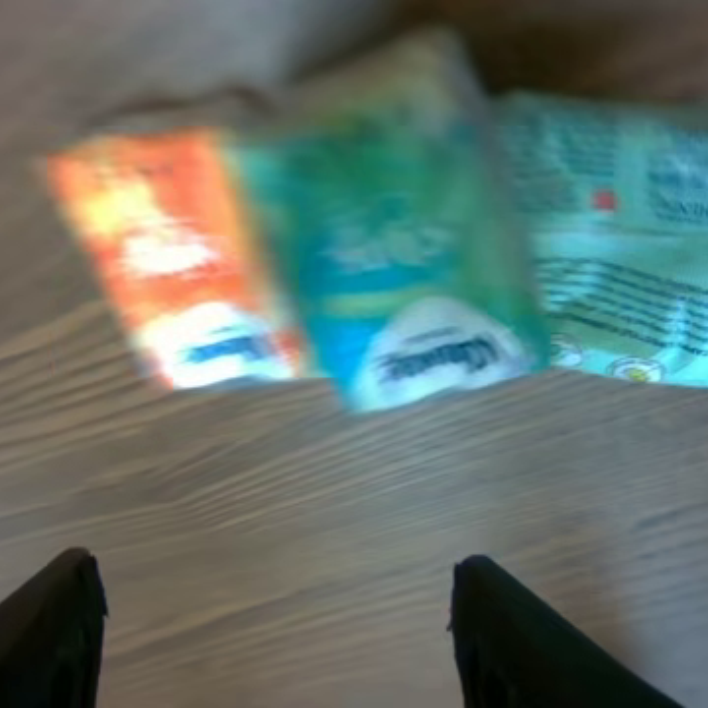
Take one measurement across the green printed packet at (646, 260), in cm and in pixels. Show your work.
Physical size ≈ 6.5 cm
Edge pixels: (644, 381), (649, 106)
Apparent size = √((649 − 644)² + (381 − 106)²) = 275 px
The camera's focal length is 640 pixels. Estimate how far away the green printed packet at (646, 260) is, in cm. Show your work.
Depth = focal length × physical size / apparent size = 640 × 6.5 / 275 = 15.1 cm
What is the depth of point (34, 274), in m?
0.209
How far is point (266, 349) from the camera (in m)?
0.174
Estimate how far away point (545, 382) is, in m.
0.205
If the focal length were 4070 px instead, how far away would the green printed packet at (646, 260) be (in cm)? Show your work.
Depth = focal length × physical size / apparent size = 4070 × 6.5 / 275 = 96.2 cm
